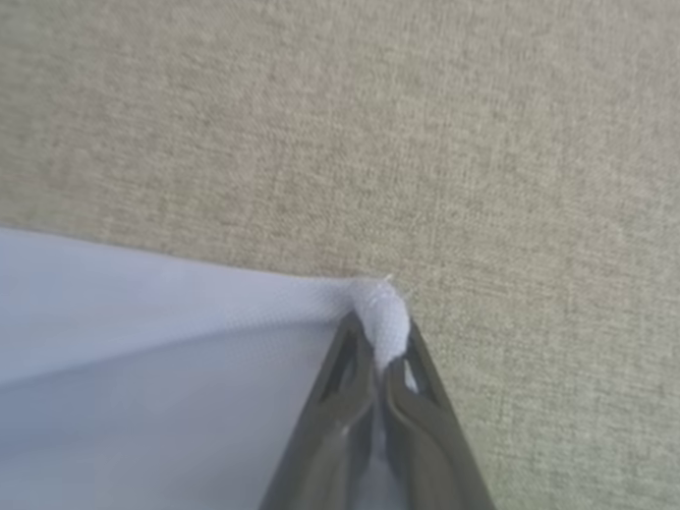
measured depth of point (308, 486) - 6.2 centimeters.
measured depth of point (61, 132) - 11.0 centimeters.
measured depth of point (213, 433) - 9.8 centimeters.
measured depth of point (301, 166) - 11.3 centimeters.
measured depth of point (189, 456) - 9.7 centimeters.
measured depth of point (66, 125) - 11.1 centimeters.
